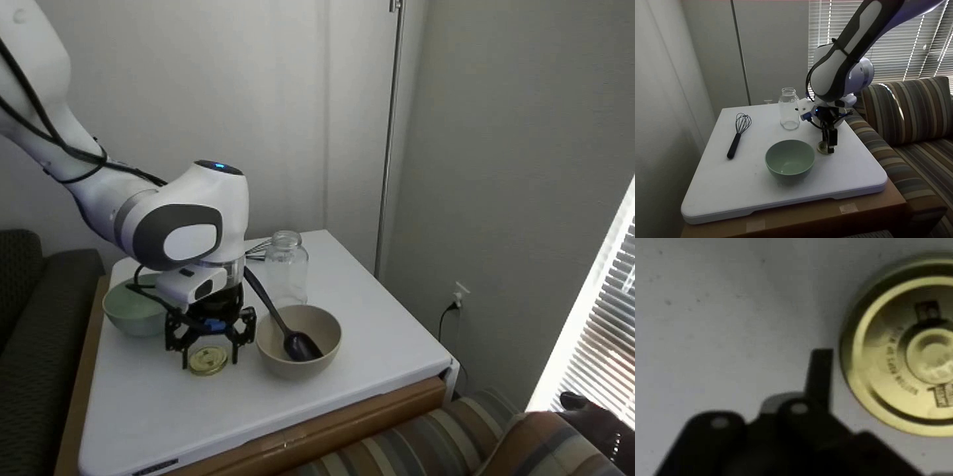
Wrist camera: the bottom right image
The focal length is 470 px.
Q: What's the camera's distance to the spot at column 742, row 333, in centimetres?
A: about 17.8 centimetres
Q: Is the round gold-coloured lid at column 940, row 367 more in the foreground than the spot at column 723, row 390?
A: yes
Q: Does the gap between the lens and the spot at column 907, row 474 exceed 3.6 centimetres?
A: yes
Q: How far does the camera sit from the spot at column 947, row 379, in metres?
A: about 0.153 metres
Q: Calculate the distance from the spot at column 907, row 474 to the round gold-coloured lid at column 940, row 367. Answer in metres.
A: about 0.072 metres
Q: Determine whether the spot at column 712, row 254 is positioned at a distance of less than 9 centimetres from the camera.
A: no
